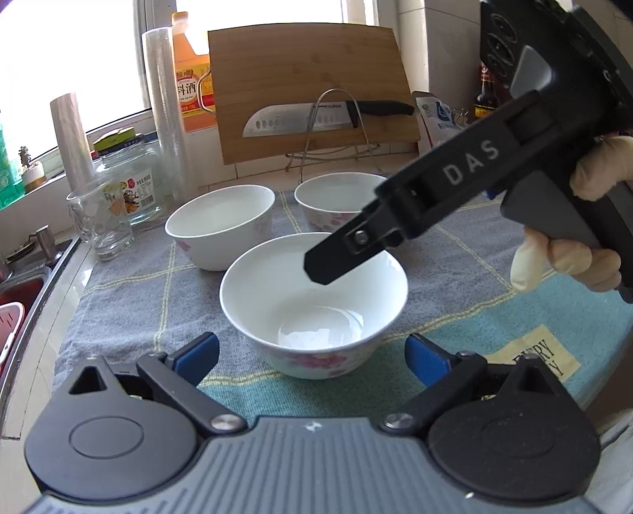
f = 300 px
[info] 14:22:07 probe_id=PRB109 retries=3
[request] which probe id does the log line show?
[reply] the probe id is PRB109.
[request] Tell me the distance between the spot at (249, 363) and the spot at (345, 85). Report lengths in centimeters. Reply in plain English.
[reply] Straight-line distance, the spot at (249, 363) to the spot at (345, 85): 44.5 cm.
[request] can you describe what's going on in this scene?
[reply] it's a kitchen counter by a bright window, with three white bowls sitting on a towel and some jars, rolls and a cutting board behind them. a black gripper with blue pads is in the foreground, and a gloved hand is holding another black device marked das on the right.
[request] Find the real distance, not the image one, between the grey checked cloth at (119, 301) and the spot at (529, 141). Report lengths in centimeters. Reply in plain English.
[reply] From the grey checked cloth at (119, 301) to the spot at (529, 141) it is 33.4 cm.
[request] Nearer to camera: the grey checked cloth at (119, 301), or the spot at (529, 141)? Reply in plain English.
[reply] Checking the grey checked cloth at (119, 301) against the spot at (529, 141), the one with less depth is the spot at (529, 141).
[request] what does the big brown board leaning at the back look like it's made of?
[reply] it looks like it's made of wood.
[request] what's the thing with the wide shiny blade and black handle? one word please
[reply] knife
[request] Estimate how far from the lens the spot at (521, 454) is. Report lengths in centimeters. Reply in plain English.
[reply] Relative to the camera, the spot at (521, 454) sits at a depth of 4.0 cm.
